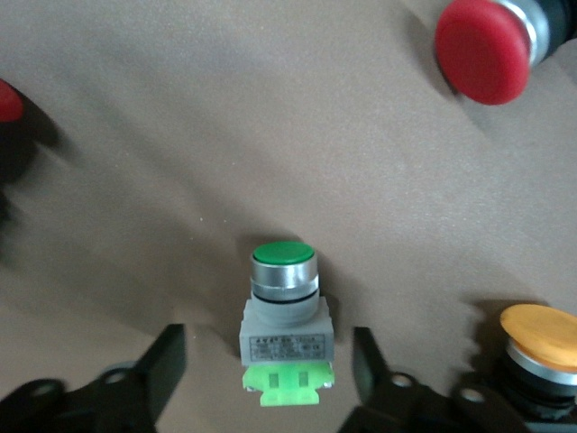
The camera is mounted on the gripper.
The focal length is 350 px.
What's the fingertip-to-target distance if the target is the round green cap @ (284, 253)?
5.8 cm.
